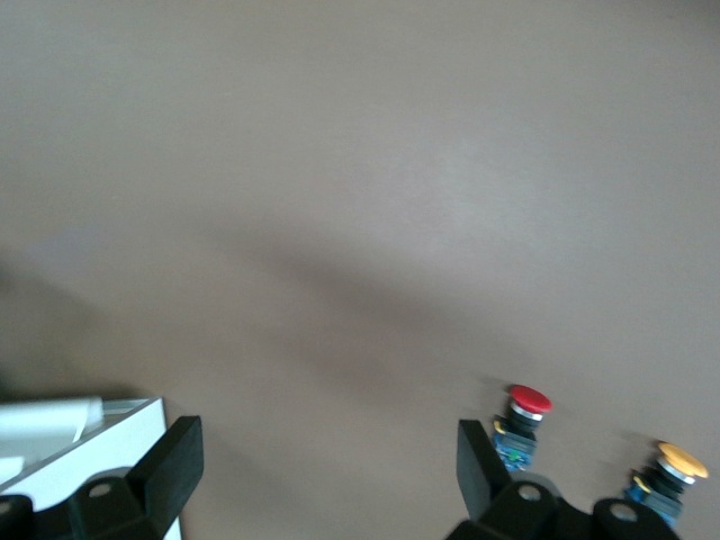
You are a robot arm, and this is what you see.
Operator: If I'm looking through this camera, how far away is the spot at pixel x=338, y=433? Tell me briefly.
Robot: Maybe 18.0 inches.
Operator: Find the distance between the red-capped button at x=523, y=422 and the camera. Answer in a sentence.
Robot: The red-capped button at x=523, y=422 sits about 15.9 inches away.
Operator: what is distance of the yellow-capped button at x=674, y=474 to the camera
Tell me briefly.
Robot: Looks like 15.5 inches.
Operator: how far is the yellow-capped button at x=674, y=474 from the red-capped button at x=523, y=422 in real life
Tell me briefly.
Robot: Around 5.6 inches.
